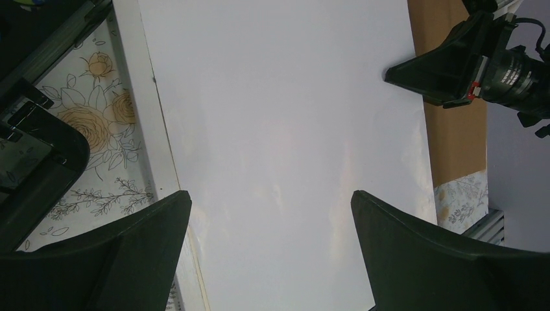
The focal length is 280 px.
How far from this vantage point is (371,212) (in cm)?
11.9

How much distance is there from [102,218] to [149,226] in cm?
16.9

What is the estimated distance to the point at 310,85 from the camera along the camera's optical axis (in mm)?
317

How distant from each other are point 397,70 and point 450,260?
30.8cm

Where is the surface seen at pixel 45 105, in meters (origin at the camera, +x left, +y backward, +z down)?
(0.145, -0.174, -0.034)

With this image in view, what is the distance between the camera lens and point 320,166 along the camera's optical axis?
33.3 centimetres

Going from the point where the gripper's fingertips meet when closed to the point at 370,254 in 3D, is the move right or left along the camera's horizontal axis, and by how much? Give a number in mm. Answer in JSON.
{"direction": "right", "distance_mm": 43}

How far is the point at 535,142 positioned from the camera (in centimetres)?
60.9

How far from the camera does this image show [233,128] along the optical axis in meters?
0.275

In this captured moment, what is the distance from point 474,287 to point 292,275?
29.7 centimetres

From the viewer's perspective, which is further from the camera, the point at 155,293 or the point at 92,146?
the point at 92,146

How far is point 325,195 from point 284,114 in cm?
11.3

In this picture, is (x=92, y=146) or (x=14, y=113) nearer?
(x=14, y=113)

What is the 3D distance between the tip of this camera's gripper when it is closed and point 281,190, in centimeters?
16.3

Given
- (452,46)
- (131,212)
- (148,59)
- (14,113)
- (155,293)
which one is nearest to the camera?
(155,293)

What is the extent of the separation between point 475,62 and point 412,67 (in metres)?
0.061

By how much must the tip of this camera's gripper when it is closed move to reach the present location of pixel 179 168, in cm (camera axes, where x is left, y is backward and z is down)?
(8.4, -10.0, -1.0)

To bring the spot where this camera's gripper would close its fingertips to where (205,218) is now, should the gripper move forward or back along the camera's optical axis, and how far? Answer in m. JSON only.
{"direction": "forward", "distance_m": 0.117}

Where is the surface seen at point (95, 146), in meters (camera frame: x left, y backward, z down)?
(0.149, -0.227, -0.010)

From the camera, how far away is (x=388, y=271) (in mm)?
102

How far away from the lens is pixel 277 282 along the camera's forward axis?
0.323 m

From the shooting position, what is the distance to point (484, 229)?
2.117ft

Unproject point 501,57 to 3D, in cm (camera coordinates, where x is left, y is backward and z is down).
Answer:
(-24.0, -29.3, -10.8)

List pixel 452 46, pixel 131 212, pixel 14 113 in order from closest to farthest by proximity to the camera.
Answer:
1. pixel 14 113
2. pixel 131 212
3. pixel 452 46

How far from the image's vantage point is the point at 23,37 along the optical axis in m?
0.160

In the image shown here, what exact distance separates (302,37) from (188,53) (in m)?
0.132

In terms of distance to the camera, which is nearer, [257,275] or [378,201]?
[378,201]
